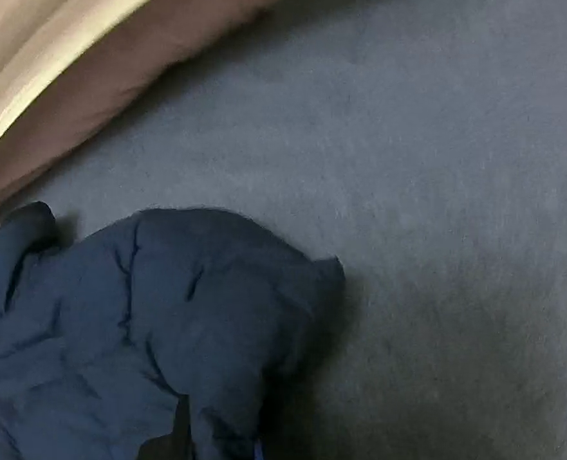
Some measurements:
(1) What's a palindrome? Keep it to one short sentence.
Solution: It's a word or phrase that reads the same forwards and backwards, like "level".
(2) Estimate how far from the lens the spot at (358, 195) is. (in meters)
Solution: 0.191
(3) Tell me the distance between the spot at (358, 195) and the gray bed at (502, 183). (in meters)
Solution: 0.071
(4) Estimate how far the spot at (26, 226) lies from the spot at (323, 32) in the physical scene. (in meters)
Solution: 0.284
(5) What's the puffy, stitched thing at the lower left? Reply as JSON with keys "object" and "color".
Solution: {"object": "quilted fabric item, maybe a jacket", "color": "navy blue"}
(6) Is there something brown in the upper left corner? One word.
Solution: Yes
(7) does the gray bed at (502, 183) sit closer to the lens than the spot at (195, 150) does
(yes/no)
Solution: Yes
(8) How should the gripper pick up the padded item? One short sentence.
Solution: Pinch a raised fold of the fabric and lift slowly so it doesn't slip out.
